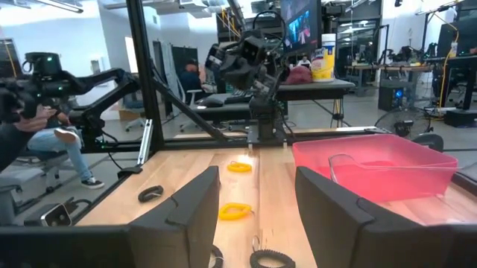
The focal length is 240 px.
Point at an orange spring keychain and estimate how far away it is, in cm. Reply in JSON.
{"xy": [235, 167], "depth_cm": 62.7}
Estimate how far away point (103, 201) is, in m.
0.509
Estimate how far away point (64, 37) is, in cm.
428.9
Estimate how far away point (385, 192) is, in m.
0.423
